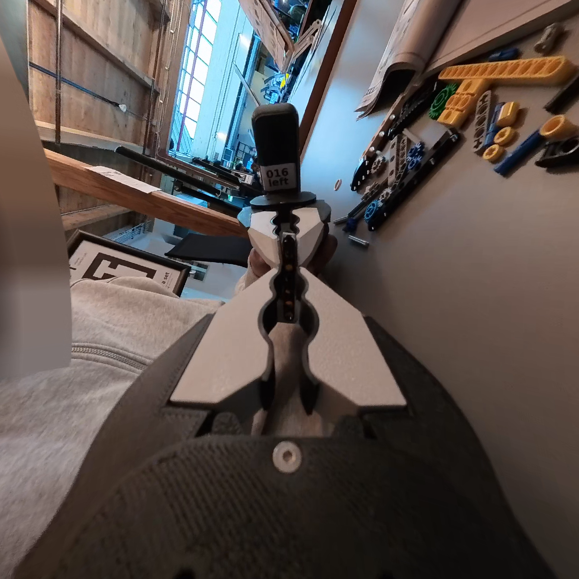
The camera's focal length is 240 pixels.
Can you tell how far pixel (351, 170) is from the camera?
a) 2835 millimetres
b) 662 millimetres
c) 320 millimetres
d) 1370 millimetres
c
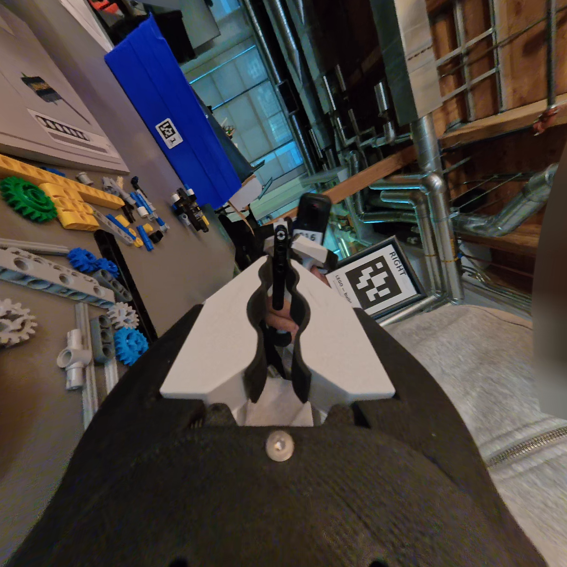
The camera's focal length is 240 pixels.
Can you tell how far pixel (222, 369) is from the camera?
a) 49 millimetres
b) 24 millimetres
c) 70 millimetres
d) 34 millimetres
c
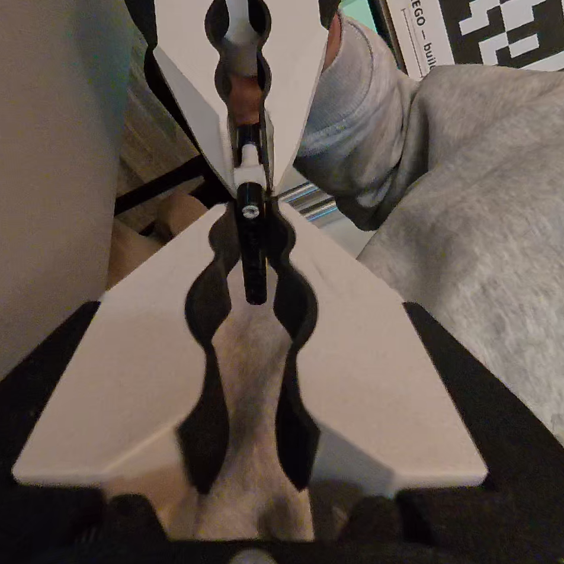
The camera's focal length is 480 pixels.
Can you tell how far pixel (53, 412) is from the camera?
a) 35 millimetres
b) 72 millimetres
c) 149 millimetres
b
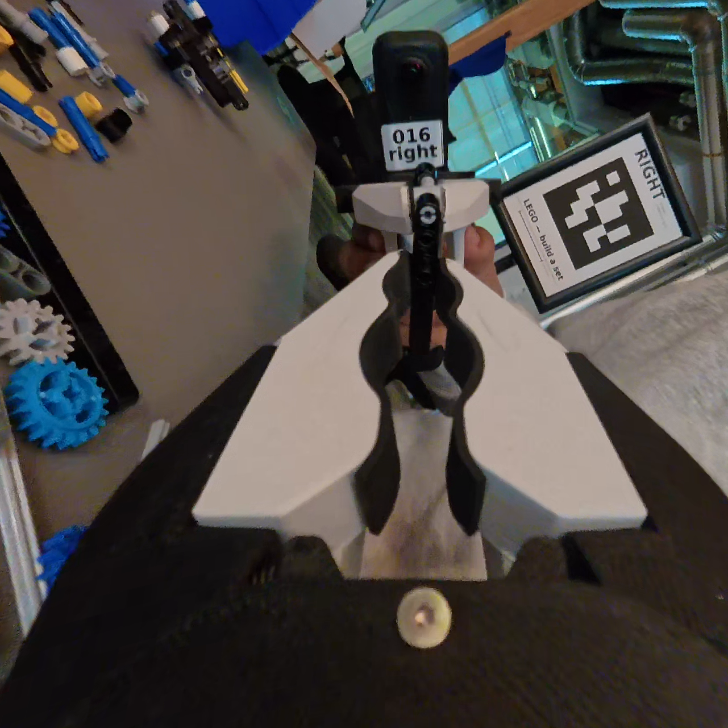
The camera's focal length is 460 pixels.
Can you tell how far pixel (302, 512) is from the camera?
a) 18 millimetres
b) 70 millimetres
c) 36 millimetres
b
